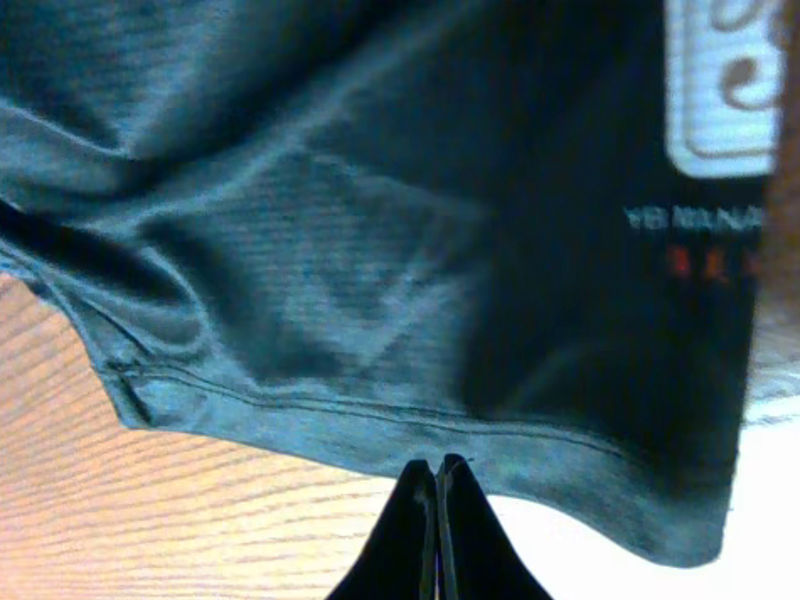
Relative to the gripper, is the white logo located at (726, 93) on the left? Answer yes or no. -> No
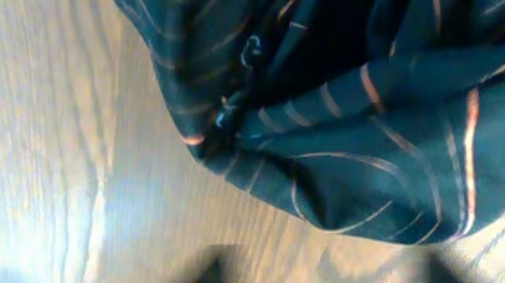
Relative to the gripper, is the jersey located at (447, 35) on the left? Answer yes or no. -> No
